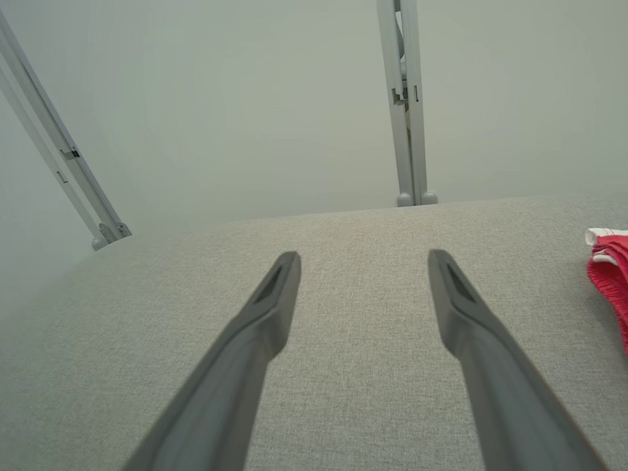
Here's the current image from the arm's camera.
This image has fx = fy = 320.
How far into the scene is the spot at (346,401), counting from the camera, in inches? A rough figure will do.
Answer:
~10 in
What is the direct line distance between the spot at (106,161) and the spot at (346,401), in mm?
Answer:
~1114 mm
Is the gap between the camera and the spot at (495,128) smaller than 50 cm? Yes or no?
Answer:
No
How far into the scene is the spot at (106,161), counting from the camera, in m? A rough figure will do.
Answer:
~1.07 m
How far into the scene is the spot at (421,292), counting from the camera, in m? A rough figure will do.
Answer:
~0.32 m
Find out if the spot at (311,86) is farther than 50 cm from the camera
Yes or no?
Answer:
Yes
